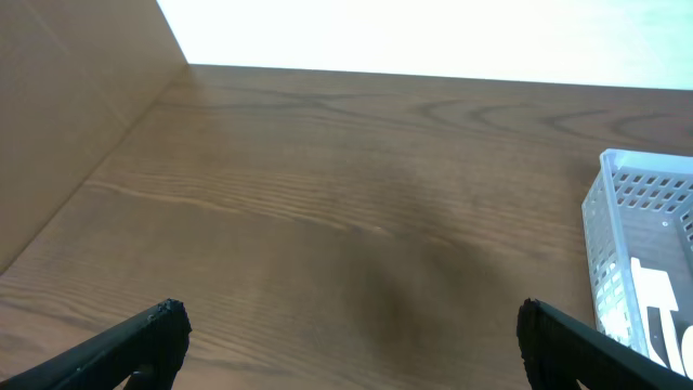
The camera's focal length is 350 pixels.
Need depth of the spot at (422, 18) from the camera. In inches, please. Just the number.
22.2
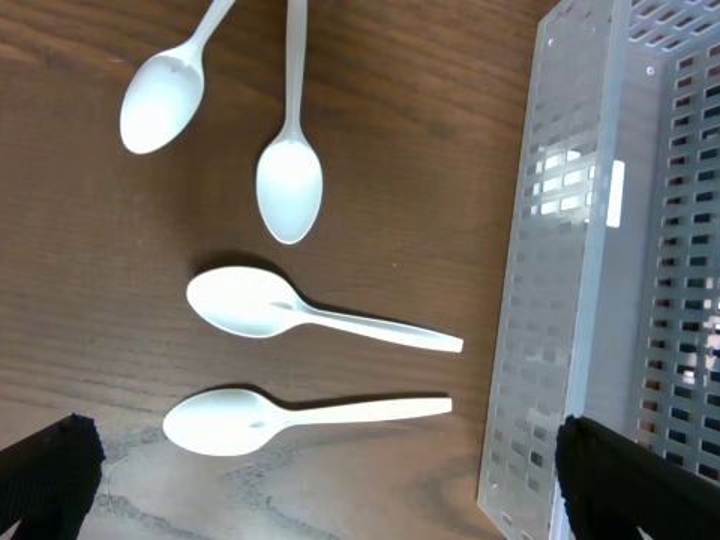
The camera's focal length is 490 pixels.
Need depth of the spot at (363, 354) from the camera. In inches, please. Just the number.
11.5
